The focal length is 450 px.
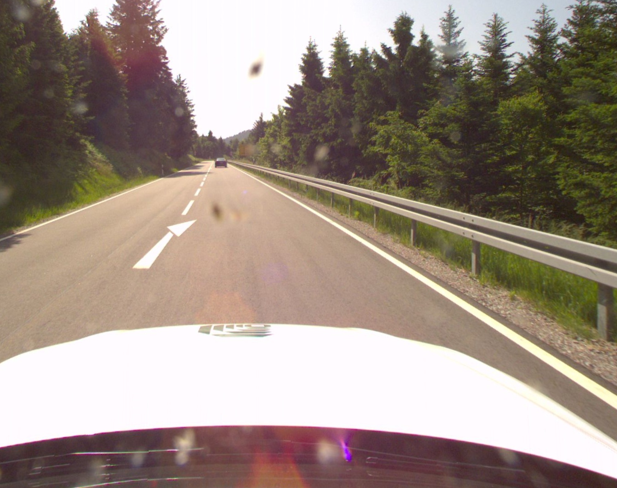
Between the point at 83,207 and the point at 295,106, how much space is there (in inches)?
1280

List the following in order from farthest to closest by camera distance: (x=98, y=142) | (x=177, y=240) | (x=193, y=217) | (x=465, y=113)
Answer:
(x=98, y=142)
(x=465, y=113)
(x=193, y=217)
(x=177, y=240)

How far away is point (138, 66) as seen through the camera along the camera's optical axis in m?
51.0

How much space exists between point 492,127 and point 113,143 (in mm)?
36760

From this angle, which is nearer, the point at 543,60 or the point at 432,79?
the point at 543,60

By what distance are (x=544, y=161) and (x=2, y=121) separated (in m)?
22.8

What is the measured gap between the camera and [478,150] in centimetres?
2100

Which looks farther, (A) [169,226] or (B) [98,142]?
(B) [98,142]

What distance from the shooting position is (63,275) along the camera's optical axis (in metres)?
5.69

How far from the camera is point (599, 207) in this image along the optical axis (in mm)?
11818

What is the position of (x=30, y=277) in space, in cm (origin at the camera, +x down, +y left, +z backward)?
(49, 370, -559)

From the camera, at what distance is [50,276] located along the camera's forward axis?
5.60m

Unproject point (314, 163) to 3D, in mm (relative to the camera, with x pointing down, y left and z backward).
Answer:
(-6563, -347, -37368)

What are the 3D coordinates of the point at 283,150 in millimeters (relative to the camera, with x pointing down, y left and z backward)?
(-11077, 3235, -53698)

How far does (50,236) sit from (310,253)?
5637 mm

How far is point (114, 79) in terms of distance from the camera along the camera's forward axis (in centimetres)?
3800

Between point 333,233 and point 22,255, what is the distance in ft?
18.7

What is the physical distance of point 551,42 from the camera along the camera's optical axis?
27.0 meters

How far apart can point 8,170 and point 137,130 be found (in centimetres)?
3664

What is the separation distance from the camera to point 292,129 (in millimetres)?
43289

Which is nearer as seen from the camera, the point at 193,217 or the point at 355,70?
the point at 193,217

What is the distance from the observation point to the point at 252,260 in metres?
6.77

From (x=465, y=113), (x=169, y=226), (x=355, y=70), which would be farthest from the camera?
(x=355, y=70)
